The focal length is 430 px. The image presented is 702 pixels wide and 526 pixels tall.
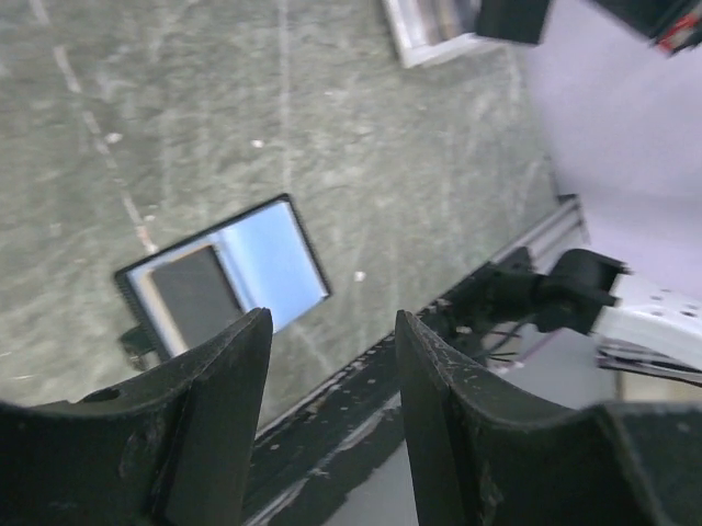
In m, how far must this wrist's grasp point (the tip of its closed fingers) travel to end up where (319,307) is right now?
0.26

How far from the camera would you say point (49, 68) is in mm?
278

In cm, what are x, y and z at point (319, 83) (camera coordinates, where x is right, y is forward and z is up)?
(-2.9, 41.0, 17.4)

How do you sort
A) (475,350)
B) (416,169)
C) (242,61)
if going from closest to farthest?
1. (242,61)
2. (416,169)
3. (475,350)

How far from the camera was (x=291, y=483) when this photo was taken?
1.247 feet

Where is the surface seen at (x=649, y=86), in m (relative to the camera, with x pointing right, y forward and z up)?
(0.418, 0.592, 0.251)

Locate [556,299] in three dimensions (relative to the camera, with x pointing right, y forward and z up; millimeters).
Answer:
(224, 464, -37)

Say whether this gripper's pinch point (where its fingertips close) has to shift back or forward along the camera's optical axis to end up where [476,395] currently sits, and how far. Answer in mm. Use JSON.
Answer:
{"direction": "back", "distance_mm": 73}

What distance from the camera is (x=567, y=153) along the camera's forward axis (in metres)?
0.71

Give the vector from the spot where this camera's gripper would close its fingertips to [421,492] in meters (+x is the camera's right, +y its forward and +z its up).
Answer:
(0.014, -0.059, -0.029)

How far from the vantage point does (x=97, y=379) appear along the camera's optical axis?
0.956 ft

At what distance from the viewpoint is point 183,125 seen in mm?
330

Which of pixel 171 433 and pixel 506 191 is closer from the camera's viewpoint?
pixel 171 433

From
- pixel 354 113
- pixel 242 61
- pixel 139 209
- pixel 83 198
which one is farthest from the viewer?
pixel 354 113

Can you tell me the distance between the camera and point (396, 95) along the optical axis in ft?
1.55

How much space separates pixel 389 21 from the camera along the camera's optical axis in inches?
18.43

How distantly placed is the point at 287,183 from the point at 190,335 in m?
0.16

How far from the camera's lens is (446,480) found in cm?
6.7

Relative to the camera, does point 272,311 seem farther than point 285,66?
No

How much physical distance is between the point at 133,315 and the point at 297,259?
13.8cm

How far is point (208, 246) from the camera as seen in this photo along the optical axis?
13.06 inches

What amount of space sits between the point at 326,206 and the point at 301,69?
0.422 ft

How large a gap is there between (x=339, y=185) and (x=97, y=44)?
0.22 m

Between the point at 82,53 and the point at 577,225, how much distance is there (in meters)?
0.73

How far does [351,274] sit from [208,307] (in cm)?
15.0

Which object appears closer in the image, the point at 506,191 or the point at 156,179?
the point at 156,179

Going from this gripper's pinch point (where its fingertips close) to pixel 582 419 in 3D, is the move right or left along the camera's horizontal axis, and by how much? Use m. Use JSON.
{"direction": "right", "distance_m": 0.017}
